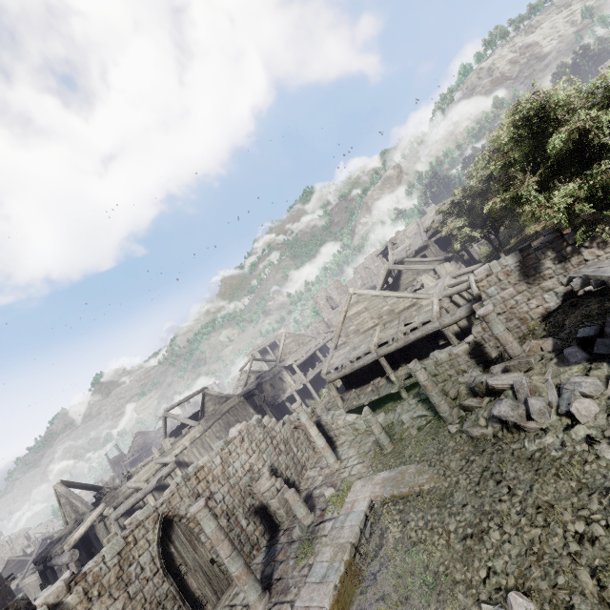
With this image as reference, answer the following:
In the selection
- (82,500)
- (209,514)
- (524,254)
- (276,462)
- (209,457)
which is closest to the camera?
(209,514)

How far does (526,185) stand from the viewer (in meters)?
11.8

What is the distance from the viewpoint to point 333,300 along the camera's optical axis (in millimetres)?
60125

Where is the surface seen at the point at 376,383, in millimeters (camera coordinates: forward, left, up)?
(19312, -4496, -4979)

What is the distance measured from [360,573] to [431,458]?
4482 millimetres

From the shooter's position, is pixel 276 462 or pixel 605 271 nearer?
pixel 605 271

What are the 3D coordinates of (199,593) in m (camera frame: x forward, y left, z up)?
(11.63, 4.02, -11.00)

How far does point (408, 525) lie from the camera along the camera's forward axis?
979cm

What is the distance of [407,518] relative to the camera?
10.0 m

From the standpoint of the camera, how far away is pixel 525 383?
31.8 ft

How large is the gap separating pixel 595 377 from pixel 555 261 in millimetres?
5589

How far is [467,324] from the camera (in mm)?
17906

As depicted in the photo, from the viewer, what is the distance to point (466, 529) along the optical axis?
325 inches

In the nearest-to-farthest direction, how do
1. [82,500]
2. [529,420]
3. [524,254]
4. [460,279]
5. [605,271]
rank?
[605,271] → [529,420] → [524,254] → [460,279] → [82,500]

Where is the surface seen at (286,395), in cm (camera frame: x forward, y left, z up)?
(3512, 214, -1037)

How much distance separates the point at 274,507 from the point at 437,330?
482 inches

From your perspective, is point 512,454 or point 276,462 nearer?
point 512,454

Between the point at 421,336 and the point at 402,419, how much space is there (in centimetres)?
477

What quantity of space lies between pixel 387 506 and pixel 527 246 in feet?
38.4

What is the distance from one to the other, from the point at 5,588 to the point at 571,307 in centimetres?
3114

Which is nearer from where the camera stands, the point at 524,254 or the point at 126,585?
the point at 126,585

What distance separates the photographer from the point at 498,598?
6547 millimetres

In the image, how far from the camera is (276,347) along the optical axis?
6369 cm
